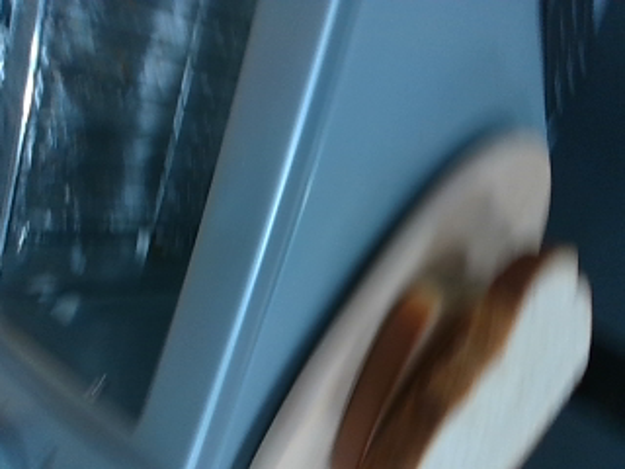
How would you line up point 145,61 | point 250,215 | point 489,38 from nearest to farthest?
point 250,215 < point 489,38 < point 145,61

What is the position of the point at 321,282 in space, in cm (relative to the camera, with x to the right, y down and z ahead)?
(0.0, 1.7, 20.2)

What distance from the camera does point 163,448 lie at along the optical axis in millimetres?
199

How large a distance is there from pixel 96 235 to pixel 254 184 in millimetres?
198

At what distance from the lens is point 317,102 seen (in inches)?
6.63

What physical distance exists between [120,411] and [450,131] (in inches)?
6.15

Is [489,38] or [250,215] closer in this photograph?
[250,215]

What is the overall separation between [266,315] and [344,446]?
0.060 metres

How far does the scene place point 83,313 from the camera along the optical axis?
0.882ft

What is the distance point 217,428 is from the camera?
0.644 feet

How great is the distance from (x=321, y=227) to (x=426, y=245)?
0.042m

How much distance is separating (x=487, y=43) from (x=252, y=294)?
12.6 centimetres

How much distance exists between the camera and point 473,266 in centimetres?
24.4

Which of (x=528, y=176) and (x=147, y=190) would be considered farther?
(x=147, y=190)

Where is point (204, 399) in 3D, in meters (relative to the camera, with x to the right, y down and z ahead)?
(-0.038, 0.054, 0.192)

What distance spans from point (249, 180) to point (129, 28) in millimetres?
181

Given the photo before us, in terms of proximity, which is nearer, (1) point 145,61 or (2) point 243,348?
(2) point 243,348

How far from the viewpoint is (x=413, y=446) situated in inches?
7.48

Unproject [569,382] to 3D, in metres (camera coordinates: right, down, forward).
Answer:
(0.109, 0.066, 0.266)

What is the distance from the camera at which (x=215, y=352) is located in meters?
0.188

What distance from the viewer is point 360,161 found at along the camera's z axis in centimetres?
19.2

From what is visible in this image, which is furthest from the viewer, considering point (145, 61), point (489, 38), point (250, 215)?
point (145, 61)

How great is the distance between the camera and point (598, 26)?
0.287 m
